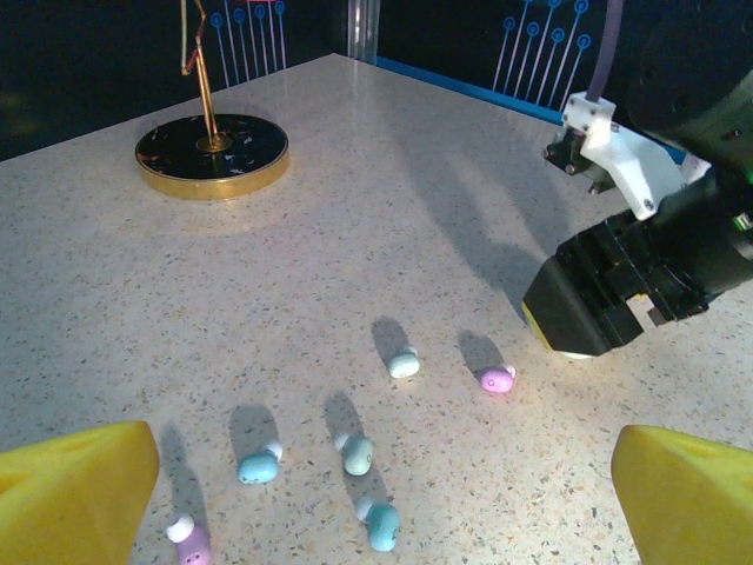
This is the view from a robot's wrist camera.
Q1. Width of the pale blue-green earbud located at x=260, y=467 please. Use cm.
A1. That'd be about 1.5 centimeters.

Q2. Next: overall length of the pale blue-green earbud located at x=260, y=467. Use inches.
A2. It comes to about 1.0 inches.

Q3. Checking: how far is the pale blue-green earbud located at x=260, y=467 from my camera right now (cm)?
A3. Estimated at 23.9 centimeters.

